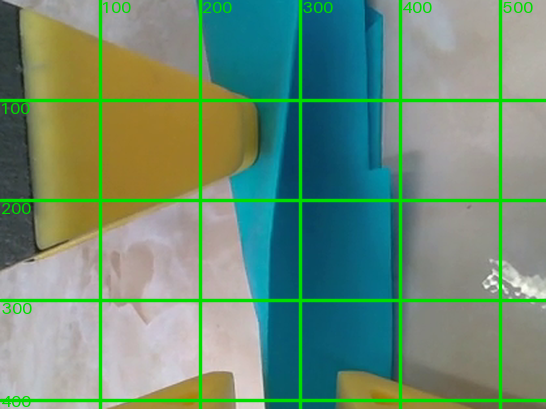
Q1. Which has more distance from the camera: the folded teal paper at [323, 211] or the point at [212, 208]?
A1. the point at [212, 208]

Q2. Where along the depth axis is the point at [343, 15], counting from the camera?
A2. approx. 4.8 inches

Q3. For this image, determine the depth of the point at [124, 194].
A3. approx. 3.1 inches

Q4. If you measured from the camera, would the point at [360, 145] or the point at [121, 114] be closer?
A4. the point at [121, 114]

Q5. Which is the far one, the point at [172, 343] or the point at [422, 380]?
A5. the point at [172, 343]

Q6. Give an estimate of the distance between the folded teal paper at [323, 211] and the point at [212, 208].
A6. approx. 2.1 inches

